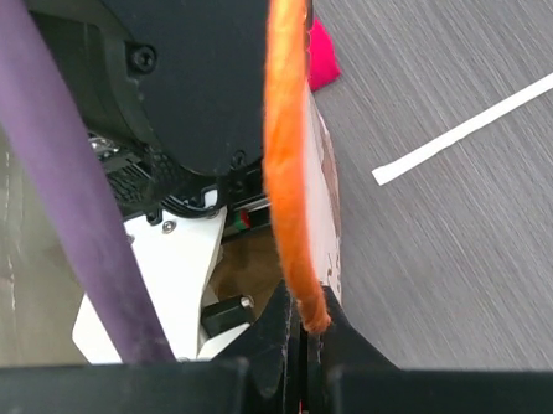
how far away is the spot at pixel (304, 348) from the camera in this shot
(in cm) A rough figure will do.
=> 9
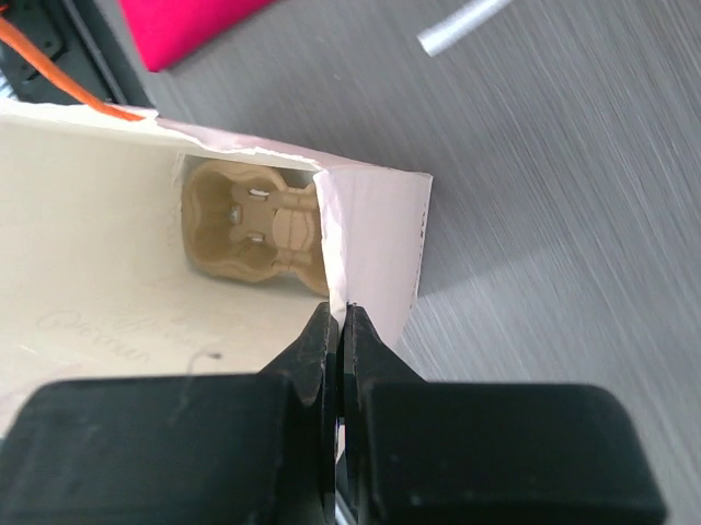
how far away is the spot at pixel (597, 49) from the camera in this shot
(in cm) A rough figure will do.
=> 31
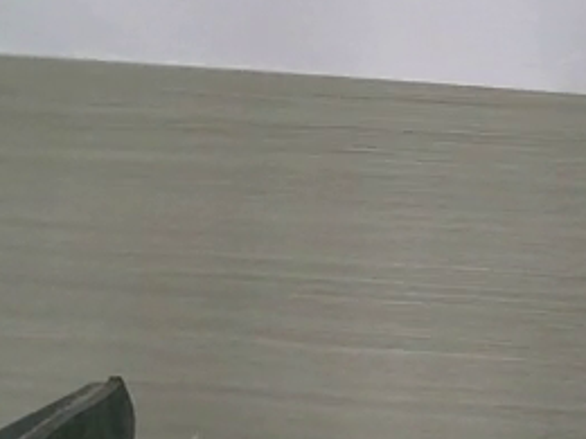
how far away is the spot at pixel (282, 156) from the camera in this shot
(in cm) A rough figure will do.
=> 62
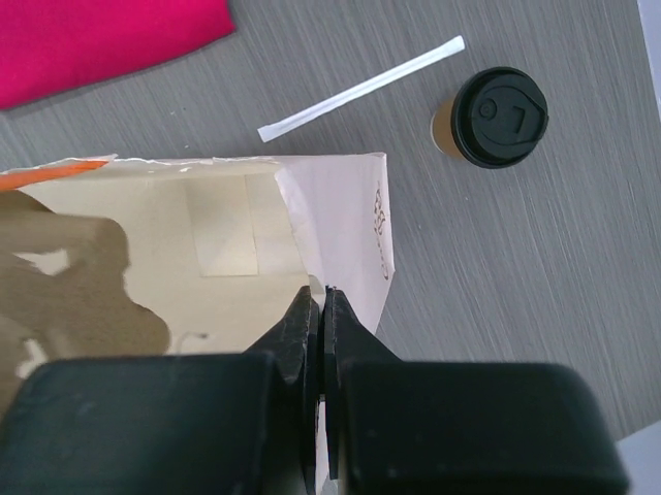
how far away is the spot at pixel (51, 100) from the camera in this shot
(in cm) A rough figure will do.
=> 38
